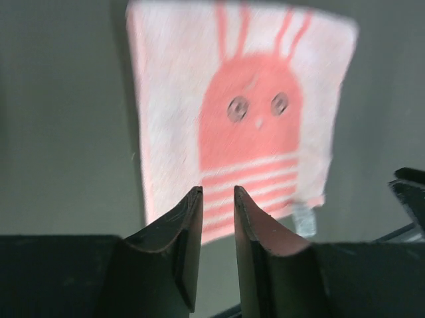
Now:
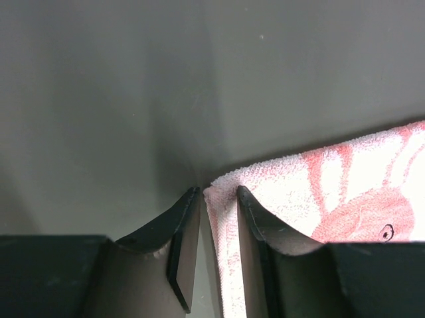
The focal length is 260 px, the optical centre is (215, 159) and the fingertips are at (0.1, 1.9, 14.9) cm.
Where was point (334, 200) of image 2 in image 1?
[232, 45]
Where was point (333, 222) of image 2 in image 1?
[231, 71]
